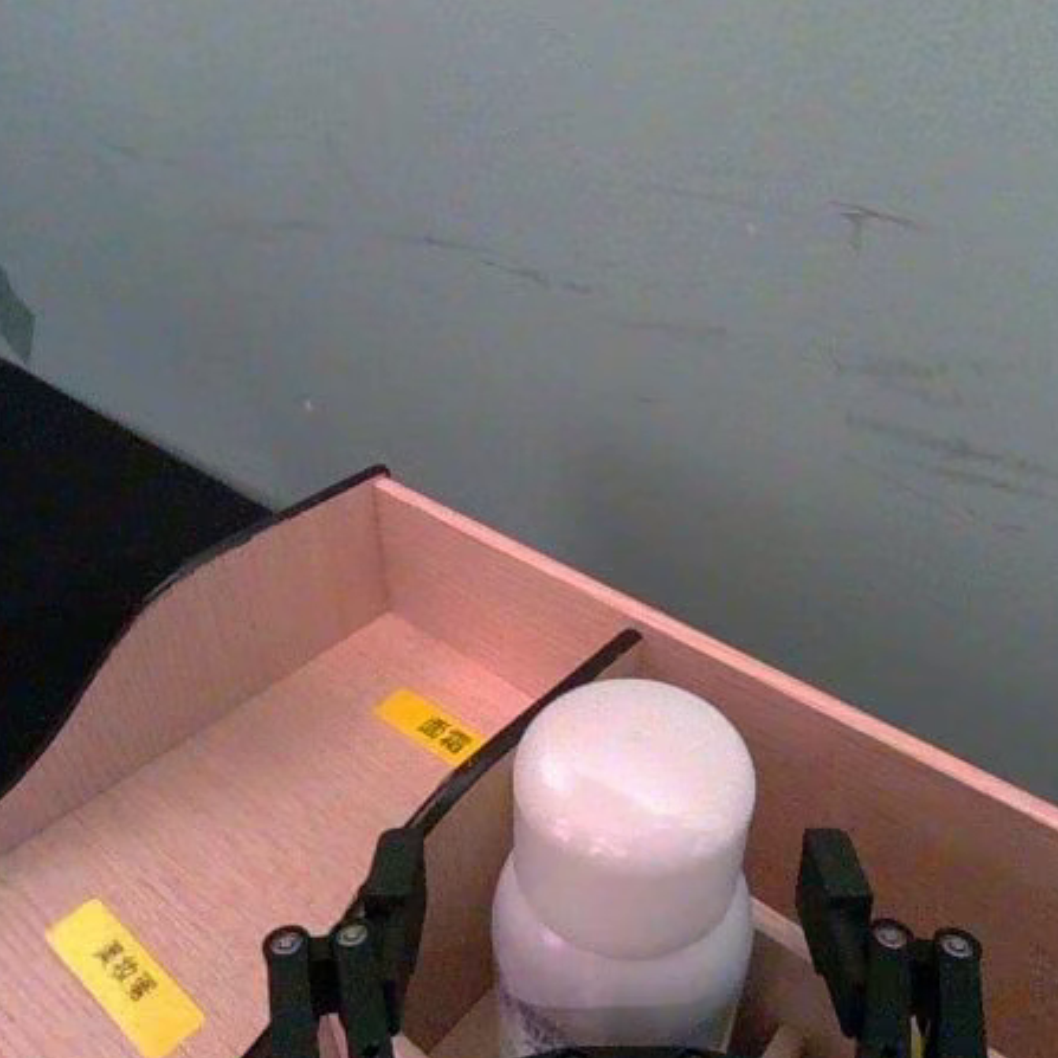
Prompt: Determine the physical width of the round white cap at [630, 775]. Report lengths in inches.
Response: That'd be about 1.3 inches.

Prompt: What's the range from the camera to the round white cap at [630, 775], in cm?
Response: I'd say 13.1 centimetres.

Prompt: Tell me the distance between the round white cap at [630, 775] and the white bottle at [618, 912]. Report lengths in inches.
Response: That's roughly 0.8 inches.

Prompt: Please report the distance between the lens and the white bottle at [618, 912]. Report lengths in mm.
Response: Close to 131 millimetres.

